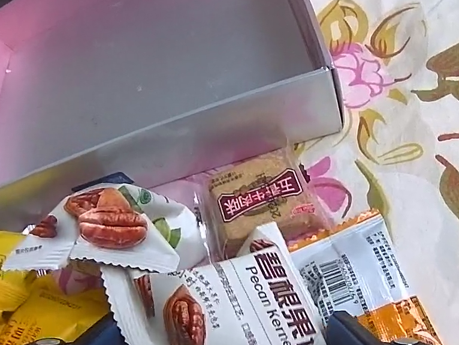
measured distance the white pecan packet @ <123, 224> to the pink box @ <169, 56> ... 15.2 cm
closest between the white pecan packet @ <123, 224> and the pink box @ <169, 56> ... the white pecan packet
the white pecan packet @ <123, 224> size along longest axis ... 6.8 cm
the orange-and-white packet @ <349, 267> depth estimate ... 17.5 cm
